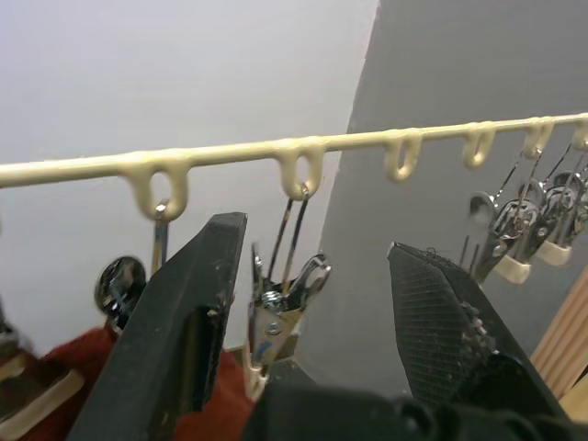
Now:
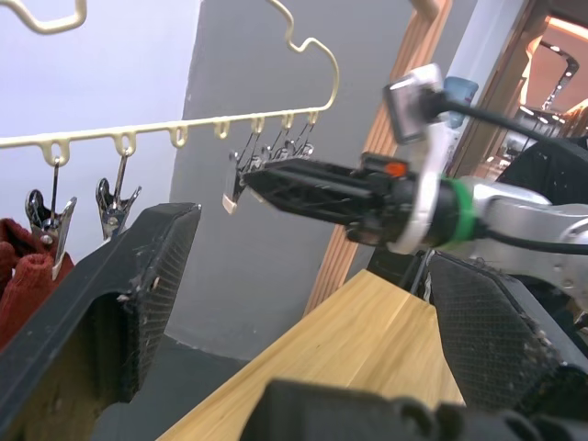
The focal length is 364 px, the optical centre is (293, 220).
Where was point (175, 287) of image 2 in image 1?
on the gripper
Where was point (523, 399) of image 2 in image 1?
on the gripper
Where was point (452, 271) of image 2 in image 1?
on the gripper
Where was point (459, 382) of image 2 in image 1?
on the gripper
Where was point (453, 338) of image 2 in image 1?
on the gripper
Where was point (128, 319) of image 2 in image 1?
on the gripper
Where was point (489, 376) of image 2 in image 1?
on the gripper
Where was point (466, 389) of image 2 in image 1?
on the gripper
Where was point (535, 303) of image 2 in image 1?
on the gripper
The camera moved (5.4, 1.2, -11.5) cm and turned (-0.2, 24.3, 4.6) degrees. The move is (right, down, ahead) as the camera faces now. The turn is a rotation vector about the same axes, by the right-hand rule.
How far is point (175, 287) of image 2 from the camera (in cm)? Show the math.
Same point in image 1: it moves with the camera, so can't triangulate
Depth ≈ 7.9 cm
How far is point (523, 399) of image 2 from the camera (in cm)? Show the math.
Same point in image 1: it moves with the camera, so can't triangulate
Depth ≈ 6.4 cm
